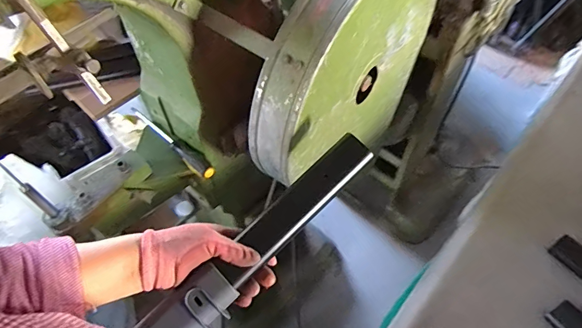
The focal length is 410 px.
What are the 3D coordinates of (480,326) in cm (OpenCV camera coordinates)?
(31.2, 26.8, 68.0)

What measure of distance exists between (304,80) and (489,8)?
46.7 centimetres

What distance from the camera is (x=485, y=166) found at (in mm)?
1612

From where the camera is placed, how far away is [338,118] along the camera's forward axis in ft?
2.13

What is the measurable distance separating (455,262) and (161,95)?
23.98 inches

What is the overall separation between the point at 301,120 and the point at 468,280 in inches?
16.58

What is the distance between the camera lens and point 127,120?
5.567 ft

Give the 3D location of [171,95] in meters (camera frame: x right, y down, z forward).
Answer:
(-0.211, -0.121, 0.727)

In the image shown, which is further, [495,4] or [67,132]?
[67,132]

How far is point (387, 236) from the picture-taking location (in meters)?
1.56

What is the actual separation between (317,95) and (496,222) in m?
0.44

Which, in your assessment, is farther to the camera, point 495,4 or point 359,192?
point 359,192

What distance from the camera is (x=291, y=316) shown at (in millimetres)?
1346

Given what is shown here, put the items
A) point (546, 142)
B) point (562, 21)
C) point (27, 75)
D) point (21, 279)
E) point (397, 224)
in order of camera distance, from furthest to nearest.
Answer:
point (562, 21)
point (397, 224)
point (546, 142)
point (27, 75)
point (21, 279)

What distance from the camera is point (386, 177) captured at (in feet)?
4.92

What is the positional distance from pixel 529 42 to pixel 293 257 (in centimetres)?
168.3

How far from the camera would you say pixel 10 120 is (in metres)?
1.51

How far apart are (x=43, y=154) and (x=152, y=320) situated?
1357 millimetres

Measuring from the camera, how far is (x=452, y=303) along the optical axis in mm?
691

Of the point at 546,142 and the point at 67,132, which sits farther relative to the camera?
the point at 67,132

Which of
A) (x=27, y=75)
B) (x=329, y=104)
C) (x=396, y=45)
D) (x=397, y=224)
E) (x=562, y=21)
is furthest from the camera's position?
(x=562, y=21)

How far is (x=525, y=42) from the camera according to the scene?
2.10m

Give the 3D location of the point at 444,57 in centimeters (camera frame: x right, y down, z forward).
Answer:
(36.9, -25.6, 99.5)
